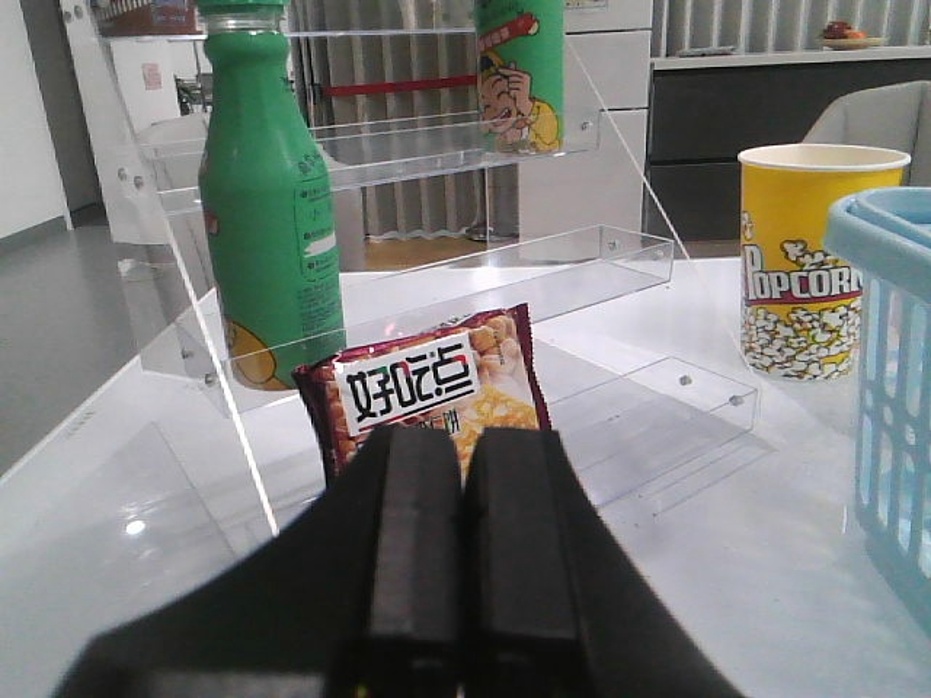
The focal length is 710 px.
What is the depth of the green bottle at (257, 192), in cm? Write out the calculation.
Physical span ~ 6.6 cm
Edges: (199, 199), (331, 185)
Span in pixels = sqrt((331 - 199)**2 + (199 - 185)**2) = 133 px
Distance = focal length * physical span / span in pixels = 710 * 6.6 / 133 = 35.2 cm
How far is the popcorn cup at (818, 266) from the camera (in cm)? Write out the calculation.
Physical span ~ 19.5 cm
Edges: (813, 380), (824, 144)
Span in pixels = sqrt((824 - 813)**2 + (380 - 144)**2) = 236 px
Distance = focal length * physical span / span in pixels = 710 * 19.5 / 236 = 58.7 cm
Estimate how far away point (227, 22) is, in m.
0.331
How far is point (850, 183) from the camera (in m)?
0.512
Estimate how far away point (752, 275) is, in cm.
58.1
